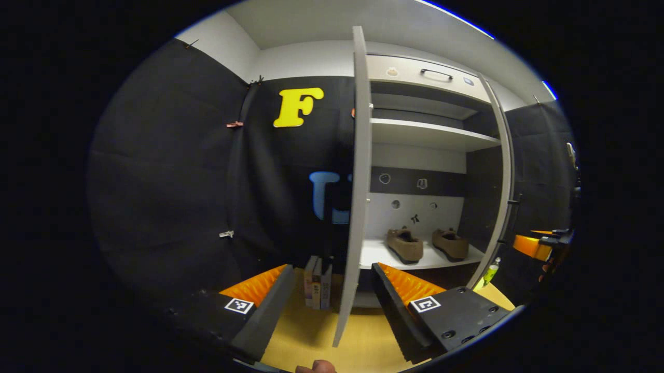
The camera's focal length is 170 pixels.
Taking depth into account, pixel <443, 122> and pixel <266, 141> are 973 millimeters apart.
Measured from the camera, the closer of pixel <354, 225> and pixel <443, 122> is pixel <354, 225>.
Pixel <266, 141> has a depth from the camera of 911 millimeters.
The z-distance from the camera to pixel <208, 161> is 671 millimeters.
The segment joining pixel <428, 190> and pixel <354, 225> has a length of 598 millimeters.
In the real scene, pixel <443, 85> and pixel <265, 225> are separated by 1144 millimeters, point to point.
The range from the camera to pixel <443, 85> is 342 millimeters.
